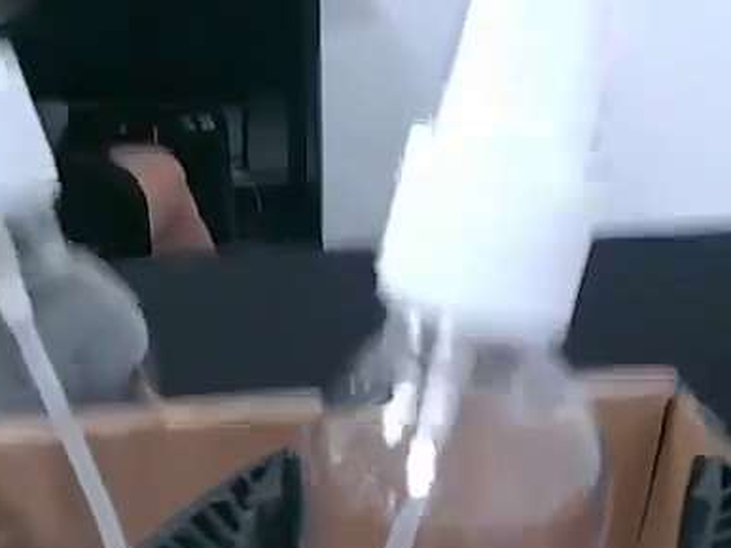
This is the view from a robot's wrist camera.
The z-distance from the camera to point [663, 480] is 0.213 m.
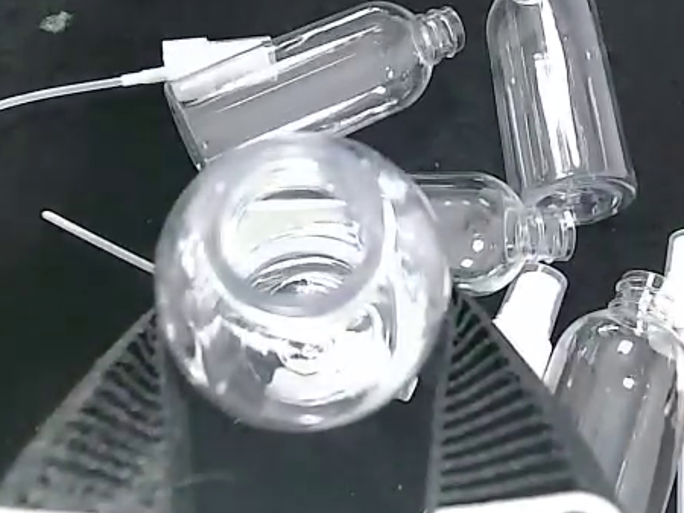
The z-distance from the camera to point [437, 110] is 0.269 m.
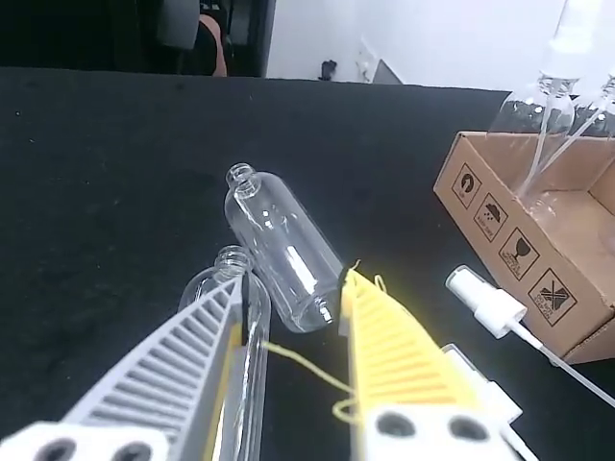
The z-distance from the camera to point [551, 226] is 0.320 m.
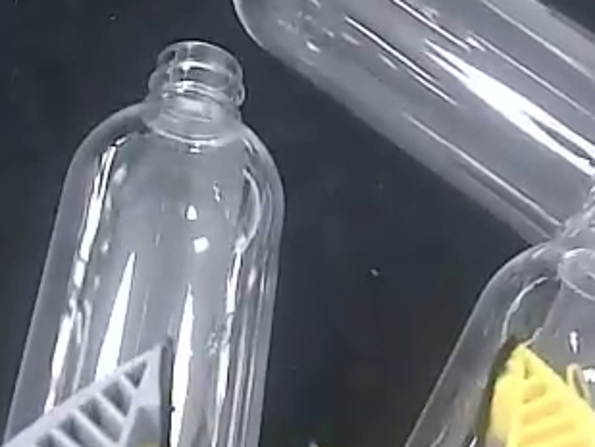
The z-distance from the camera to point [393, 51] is 0.190 m.
